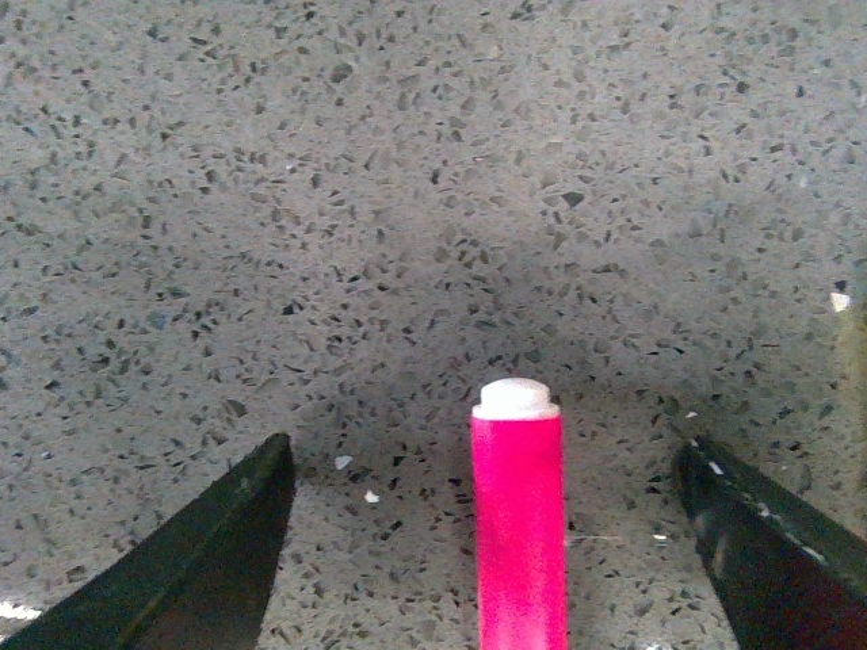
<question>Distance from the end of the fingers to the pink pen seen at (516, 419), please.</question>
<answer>1.5 cm</answer>
